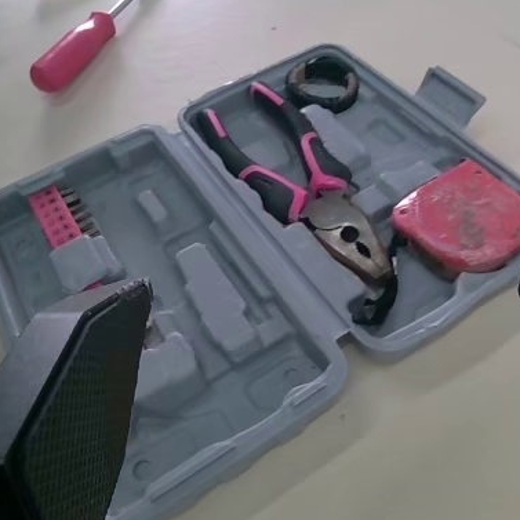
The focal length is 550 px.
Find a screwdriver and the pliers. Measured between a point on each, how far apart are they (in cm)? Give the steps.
Screwdriver: pixel (54, 71), depth ≈ 37.4 cm
Pliers: pixel (320, 206), depth ≈ 27.5 cm
Offset in the image plane ≈ 20.5 cm
Depth offset = 37.4 − 27.5 = 9.9 cm
Straight-line distance = √(offset in the image plane² + depth offset²) = √(20.5² + 9.9²) = 22.8 cm
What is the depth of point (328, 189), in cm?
28.0
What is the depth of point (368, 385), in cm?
23.7
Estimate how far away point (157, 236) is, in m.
0.28
